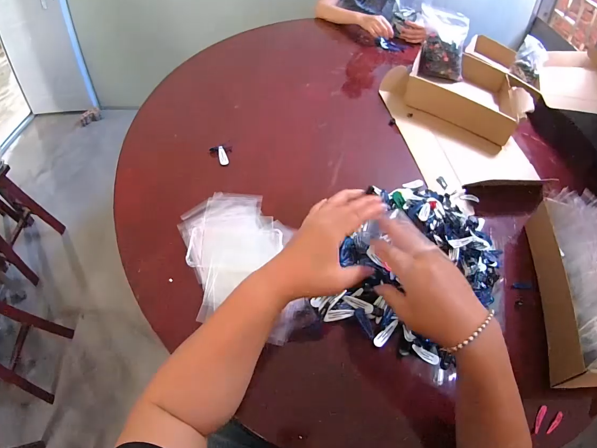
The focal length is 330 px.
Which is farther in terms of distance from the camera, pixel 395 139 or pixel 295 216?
pixel 395 139

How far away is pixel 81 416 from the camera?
3.079 ft

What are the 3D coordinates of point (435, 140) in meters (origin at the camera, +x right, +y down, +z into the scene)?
(0.302, -0.184, 0.659)

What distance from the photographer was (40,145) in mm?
1810

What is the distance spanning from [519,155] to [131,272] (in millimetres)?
855

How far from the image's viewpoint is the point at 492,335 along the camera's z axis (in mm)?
258

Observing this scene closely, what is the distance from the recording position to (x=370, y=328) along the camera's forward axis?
40.6 cm

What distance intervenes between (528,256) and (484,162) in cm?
24.1

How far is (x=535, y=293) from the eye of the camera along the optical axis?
44.5 cm

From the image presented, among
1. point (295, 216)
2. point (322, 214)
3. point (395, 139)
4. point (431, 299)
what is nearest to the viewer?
point (431, 299)

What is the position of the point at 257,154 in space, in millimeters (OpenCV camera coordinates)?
(-74, -126, 586)

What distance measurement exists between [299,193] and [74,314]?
1.250m

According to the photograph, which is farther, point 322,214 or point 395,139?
point 395,139

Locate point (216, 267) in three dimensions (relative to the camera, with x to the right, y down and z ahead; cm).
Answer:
(-11.2, 6.0, 43.8)

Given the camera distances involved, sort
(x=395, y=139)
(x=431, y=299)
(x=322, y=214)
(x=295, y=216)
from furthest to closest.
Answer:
(x=395, y=139) → (x=295, y=216) → (x=322, y=214) → (x=431, y=299)

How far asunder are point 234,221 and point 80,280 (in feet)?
4.170

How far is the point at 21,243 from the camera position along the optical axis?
4.549ft

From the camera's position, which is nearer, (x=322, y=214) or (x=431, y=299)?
(x=431, y=299)

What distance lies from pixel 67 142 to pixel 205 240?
2.129 metres

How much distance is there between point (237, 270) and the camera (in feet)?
1.433

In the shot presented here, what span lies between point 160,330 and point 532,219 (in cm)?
65.1

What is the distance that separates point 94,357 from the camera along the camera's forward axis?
1107mm

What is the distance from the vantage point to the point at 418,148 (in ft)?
2.078
